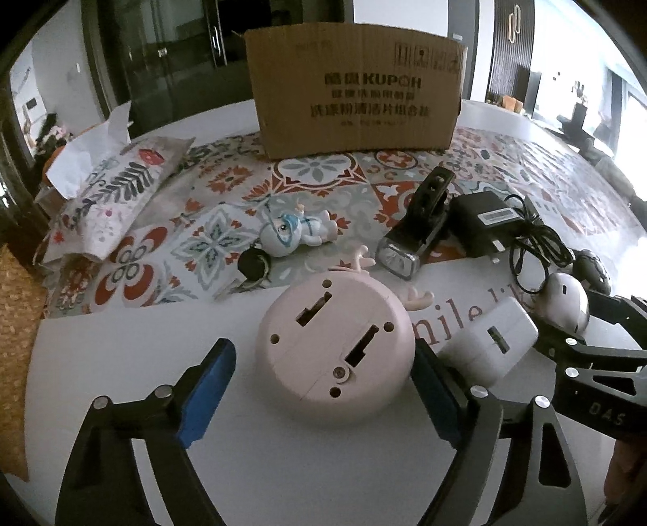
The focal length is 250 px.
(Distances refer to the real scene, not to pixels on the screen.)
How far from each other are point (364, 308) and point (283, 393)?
0.05 m

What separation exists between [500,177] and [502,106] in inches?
106.93

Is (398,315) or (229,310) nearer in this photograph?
(398,315)

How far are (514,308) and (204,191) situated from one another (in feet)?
0.90

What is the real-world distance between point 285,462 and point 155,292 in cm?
14.6

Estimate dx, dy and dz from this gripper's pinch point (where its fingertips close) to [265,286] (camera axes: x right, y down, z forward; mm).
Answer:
(-35, -27, 25)

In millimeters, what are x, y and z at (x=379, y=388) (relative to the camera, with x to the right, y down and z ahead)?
(22, 43, 86)

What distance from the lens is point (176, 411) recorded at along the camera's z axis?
0.06 m

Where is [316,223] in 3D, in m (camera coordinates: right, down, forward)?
(-0.003, -0.034, 0.163)

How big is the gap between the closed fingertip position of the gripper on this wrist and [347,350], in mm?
39

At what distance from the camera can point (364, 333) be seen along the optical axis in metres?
0.10

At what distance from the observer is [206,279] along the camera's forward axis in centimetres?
16.2

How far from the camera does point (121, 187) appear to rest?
0.18m

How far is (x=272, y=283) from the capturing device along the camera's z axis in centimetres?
15.7

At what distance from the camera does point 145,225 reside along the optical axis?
209mm

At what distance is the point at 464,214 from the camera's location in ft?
0.51

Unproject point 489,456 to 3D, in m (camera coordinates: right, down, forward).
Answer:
(0.044, 0.047, 0.040)

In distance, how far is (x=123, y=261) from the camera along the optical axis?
0.18 metres

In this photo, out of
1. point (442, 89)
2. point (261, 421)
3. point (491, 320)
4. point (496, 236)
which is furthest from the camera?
point (442, 89)

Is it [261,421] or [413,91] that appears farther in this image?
[413,91]

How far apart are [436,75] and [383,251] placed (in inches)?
8.46

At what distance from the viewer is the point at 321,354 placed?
94 millimetres

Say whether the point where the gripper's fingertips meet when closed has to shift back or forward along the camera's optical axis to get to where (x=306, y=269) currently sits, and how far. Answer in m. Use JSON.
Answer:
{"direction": "forward", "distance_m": 0.031}

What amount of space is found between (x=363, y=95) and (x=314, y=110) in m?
0.05

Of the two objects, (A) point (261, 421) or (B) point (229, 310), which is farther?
(B) point (229, 310)

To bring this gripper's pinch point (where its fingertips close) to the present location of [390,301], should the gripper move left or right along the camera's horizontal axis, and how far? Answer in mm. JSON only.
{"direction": "right", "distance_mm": 30}

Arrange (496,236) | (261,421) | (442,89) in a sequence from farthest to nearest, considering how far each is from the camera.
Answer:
(442,89), (496,236), (261,421)
